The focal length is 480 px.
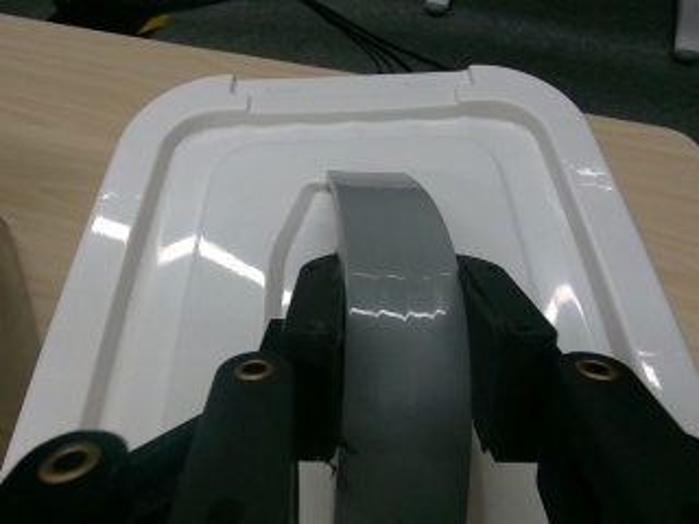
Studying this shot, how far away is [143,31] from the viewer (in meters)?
1.510

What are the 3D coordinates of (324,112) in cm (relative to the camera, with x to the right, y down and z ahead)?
(-0.9, -5.5, 17.6)

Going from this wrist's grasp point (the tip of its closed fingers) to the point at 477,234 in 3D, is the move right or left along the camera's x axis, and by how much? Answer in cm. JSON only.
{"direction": "right", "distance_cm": 3.2}

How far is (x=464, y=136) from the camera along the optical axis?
0.570 feet

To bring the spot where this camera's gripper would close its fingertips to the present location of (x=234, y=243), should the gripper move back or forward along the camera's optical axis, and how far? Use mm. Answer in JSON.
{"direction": "forward", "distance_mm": 48}

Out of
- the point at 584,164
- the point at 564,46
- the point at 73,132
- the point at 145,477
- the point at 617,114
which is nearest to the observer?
the point at 145,477

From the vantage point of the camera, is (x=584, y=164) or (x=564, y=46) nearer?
(x=584, y=164)

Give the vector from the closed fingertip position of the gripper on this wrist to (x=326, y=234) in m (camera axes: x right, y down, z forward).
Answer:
(-0.018, -0.016, 0.048)

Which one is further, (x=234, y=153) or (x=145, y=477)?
(x=234, y=153)

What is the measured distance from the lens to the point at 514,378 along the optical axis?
7.2 cm

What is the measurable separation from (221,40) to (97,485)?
1.625m

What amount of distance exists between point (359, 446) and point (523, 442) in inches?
1.04

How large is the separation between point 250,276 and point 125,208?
0.048 m

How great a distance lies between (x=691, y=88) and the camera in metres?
1.291

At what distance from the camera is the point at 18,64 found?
39.5cm

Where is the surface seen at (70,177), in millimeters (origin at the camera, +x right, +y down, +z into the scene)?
(-188, -57, 322)

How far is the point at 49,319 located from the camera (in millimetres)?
265

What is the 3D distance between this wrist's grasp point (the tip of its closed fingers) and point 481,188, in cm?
7.1

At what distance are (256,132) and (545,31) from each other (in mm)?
1570

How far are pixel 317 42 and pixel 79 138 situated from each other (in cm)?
125.5

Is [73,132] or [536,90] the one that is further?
[73,132]

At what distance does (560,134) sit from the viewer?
0.541 ft

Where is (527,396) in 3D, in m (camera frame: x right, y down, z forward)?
(0.028, 0.021, 0.073)

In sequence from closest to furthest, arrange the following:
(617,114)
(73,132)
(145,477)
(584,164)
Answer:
(145,477)
(584,164)
(73,132)
(617,114)

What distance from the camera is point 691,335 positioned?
247 mm

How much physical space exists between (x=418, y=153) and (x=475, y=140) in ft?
0.071

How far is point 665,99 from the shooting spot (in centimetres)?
127.0
